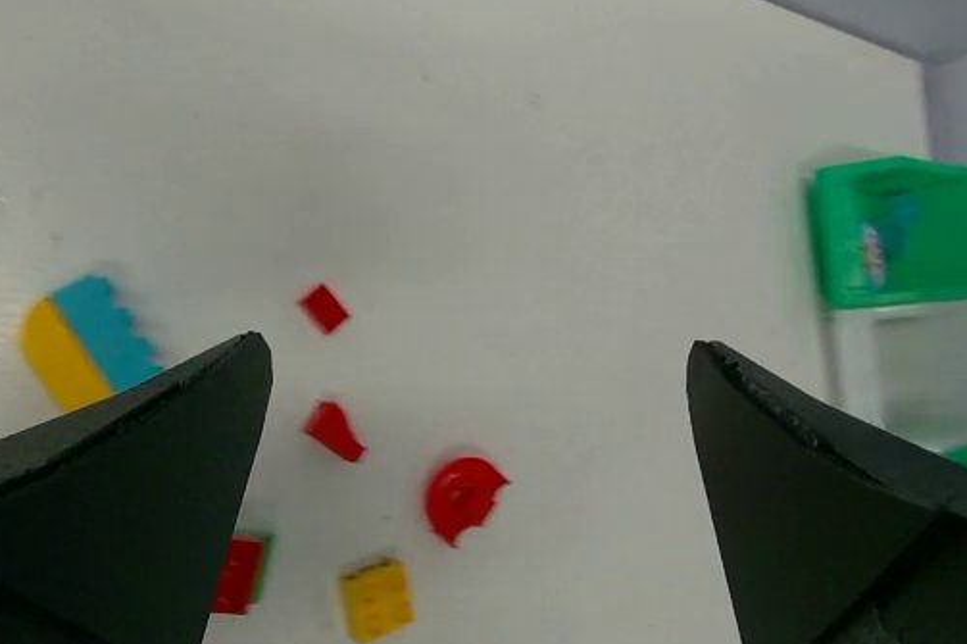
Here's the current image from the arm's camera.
The true width of the yellow brick at column 375, row 593 is 0.03 m.
